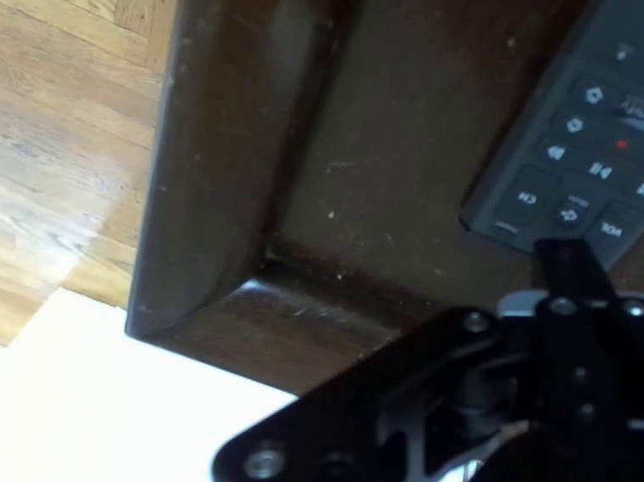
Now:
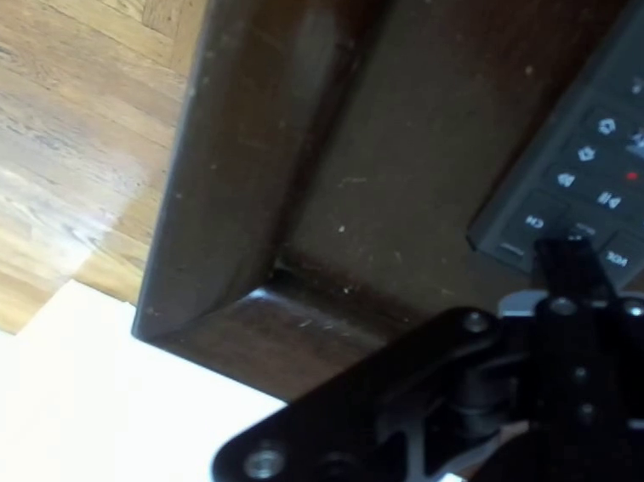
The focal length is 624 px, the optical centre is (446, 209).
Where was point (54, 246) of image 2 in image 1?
[40, 255]
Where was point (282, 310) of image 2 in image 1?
[276, 300]
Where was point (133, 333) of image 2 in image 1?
[127, 332]
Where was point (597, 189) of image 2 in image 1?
[588, 160]
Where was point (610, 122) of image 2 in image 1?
[597, 91]
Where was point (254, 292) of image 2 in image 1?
[247, 284]
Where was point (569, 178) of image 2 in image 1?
[559, 151]
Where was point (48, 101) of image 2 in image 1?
[23, 108]
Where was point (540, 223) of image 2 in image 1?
[533, 198]
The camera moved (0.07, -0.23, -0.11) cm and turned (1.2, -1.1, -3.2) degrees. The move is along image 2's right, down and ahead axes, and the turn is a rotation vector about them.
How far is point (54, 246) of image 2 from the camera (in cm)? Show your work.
Match in image 1: (40, 255)
Lens distortion: small
Corrected for the turn = (40, 255) rotated by (-1.2, 1.1, 3.2) degrees = (54, 245)
Parallax in y = 245 - 246 = -1 px, too small to triangulate
Depth ≈ 130.8 cm
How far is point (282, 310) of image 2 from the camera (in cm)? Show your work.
Match in image 1: (276, 300)
Lens distortion: small
Corrected for the turn = (276, 300) rotated by (-1.2, 1.1, 3.2) degrees = (283, 304)
Parallax in y = 304 - 310 = -6 px, too small to triangulate
Depth ≈ 21.7 cm
